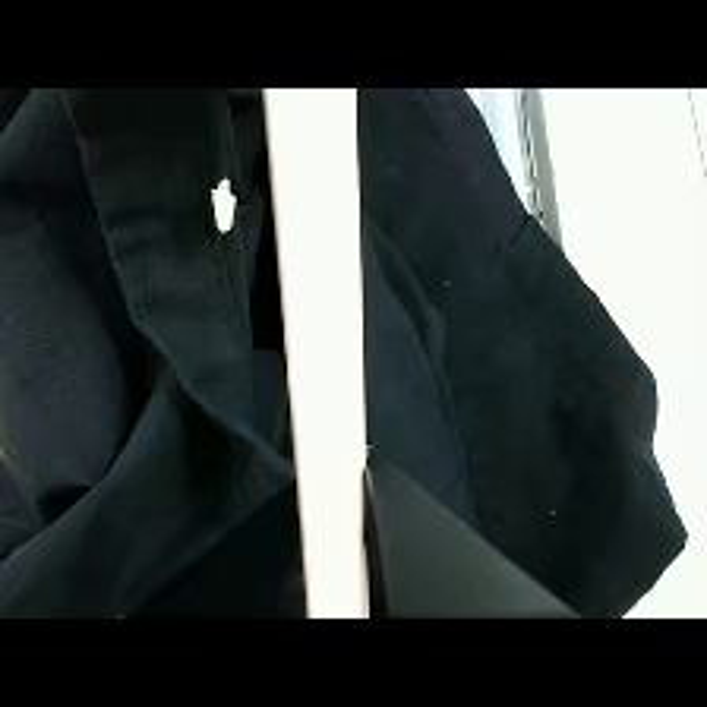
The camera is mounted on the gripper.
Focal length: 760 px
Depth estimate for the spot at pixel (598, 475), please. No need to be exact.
30 centimeters
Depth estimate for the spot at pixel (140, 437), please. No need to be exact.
23 centimeters
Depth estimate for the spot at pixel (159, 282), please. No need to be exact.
25 centimeters
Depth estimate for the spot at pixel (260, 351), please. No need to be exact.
27 centimeters
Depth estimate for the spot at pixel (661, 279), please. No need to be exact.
35 centimeters
